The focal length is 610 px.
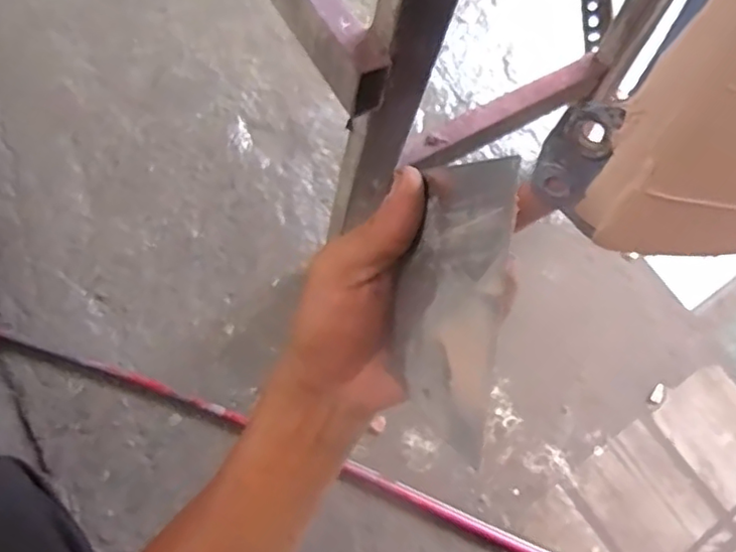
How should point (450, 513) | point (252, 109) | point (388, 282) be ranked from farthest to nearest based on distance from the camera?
1. point (252, 109)
2. point (450, 513)
3. point (388, 282)

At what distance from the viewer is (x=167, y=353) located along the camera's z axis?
73.5 cm

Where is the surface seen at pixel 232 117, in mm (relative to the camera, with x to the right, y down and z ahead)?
(-188, -219, 845)

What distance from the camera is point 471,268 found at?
25.0 cm

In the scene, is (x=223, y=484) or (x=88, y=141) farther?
(x=88, y=141)

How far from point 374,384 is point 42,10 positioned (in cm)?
79.4

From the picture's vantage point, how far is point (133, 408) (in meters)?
0.709

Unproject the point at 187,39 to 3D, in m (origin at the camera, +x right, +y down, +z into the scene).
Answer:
(-0.259, -0.339, 0.880)

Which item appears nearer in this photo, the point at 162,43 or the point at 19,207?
the point at 19,207

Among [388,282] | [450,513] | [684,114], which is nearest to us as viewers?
[684,114]

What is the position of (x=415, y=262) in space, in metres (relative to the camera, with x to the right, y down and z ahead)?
(0.023, -0.007, 0.293)

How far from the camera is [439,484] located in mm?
704

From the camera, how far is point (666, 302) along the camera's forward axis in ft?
2.517

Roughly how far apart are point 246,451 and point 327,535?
0.375 metres

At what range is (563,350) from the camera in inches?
29.93

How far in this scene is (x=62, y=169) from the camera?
0.794 m

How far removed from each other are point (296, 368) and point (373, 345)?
0.137 ft

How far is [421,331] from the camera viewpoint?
28.6cm

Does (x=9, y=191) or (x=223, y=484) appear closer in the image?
(x=223, y=484)

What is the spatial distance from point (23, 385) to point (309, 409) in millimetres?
524

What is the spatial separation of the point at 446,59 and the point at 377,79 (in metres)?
0.515

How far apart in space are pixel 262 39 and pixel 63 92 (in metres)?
0.287

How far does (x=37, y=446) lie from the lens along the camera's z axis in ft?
2.248
